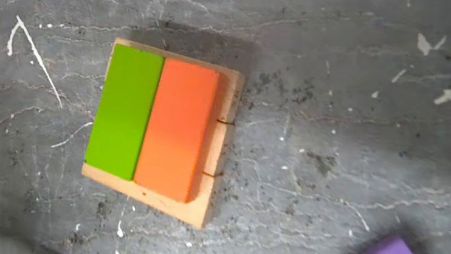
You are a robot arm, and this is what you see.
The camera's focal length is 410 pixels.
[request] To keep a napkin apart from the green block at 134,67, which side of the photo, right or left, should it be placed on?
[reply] right
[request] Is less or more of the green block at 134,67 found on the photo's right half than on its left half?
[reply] less
